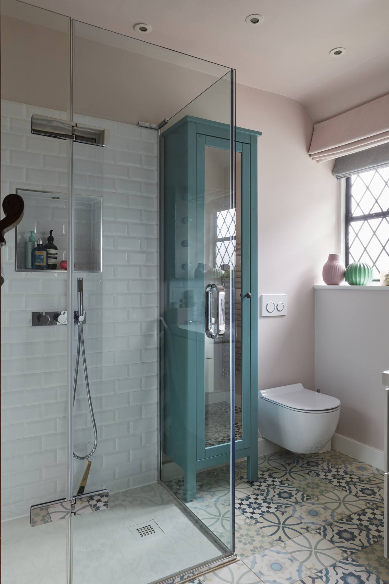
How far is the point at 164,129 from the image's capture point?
63.2 inches

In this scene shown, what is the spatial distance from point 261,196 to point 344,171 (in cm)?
71

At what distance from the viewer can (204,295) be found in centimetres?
171

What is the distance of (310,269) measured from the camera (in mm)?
2995

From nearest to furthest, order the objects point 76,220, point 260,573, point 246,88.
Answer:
point 76,220 < point 260,573 < point 246,88

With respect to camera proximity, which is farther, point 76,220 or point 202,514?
point 202,514

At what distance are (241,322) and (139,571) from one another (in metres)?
1.31

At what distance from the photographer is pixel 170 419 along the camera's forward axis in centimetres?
164

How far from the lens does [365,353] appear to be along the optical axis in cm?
266

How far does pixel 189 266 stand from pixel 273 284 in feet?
4.16

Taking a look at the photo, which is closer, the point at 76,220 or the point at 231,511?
the point at 76,220

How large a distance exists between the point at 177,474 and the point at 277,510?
2.46 feet

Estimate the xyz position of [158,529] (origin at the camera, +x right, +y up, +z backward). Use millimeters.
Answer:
(-138, -910, -1558)

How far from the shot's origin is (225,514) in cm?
171

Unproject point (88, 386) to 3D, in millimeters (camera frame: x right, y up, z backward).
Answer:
(-364, -322, -1397)

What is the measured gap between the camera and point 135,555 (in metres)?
1.50

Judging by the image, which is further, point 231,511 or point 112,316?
point 231,511

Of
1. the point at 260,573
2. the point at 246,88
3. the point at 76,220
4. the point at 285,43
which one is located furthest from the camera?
the point at 246,88

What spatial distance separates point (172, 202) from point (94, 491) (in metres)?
1.09

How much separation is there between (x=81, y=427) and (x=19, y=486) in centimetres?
25

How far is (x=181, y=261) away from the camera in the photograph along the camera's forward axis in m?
1.67

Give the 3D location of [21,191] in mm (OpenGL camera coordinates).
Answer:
(-536, 309, -1271)

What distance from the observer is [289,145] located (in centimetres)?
288
